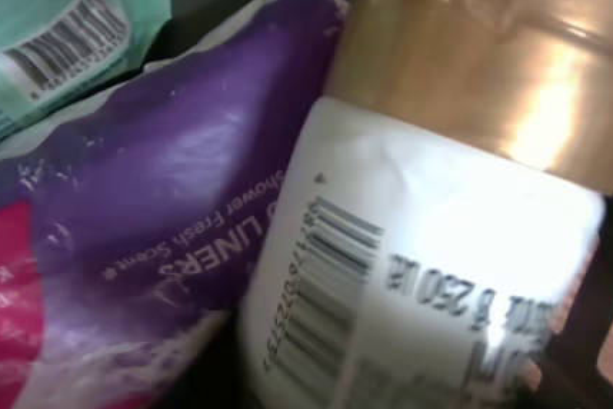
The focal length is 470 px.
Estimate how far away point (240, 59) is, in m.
0.09
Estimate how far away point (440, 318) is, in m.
0.06
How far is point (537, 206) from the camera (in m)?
0.06
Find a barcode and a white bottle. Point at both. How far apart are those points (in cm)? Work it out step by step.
Barcode: at (342, 242), depth ≈ 6.3 cm
White bottle: at (479, 120), depth ≈ 5.9 cm
Offset across the image ≈ 2.4 cm
Depth offset = 6.3 - 5.9 = 0.4 cm
Distance = sqrt(offset across the image^2 + depth offset^2) = sqrt(2.4^2 + 0.4^2) = 2.4 cm
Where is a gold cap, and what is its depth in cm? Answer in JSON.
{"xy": [513, 36], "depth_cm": 5.7}
